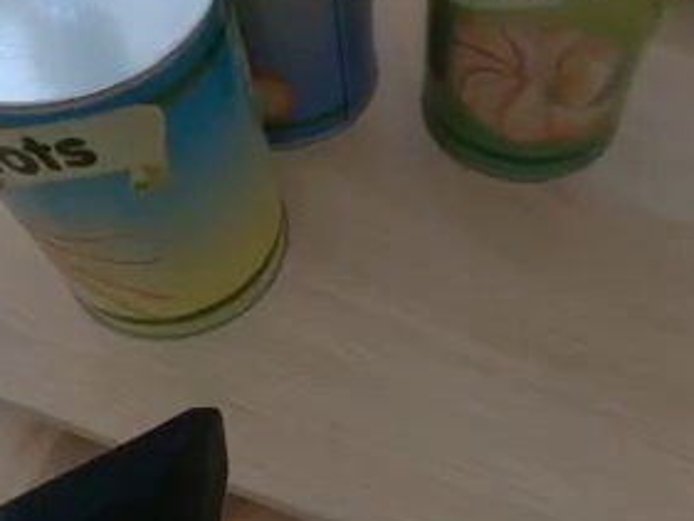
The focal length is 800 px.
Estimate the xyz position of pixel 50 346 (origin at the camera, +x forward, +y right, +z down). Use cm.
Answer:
(23.6, -8.3, 2.5)

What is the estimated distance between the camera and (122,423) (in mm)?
223

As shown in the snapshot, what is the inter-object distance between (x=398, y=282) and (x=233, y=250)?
5.3cm

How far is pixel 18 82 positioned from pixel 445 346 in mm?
129

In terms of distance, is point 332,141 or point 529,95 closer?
point 529,95

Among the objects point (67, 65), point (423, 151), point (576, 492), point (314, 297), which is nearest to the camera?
point (67, 65)

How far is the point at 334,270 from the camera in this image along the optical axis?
0.245 meters

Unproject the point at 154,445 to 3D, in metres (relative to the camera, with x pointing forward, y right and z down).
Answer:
(0.093, -0.022, 0.021)

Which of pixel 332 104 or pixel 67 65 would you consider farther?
pixel 332 104

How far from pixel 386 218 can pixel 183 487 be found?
170 mm

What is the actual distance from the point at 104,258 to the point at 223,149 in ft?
0.138

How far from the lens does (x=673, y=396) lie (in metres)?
0.220

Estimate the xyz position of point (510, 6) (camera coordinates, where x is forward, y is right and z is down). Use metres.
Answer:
(0.201, 0.041, -0.063)

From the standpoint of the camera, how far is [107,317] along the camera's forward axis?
234 millimetres

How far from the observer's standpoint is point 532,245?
0.247 m

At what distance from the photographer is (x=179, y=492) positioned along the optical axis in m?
0.091

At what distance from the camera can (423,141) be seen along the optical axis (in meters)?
0.269

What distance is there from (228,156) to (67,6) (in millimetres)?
45

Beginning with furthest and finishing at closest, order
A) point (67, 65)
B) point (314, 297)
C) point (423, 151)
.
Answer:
point (423, 151), point (314, 297), point (67, 65)

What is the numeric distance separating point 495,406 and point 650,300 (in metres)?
0.061

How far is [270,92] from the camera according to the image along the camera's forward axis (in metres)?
0.249

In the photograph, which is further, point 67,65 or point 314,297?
point 314,297

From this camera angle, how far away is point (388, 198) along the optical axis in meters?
0.258
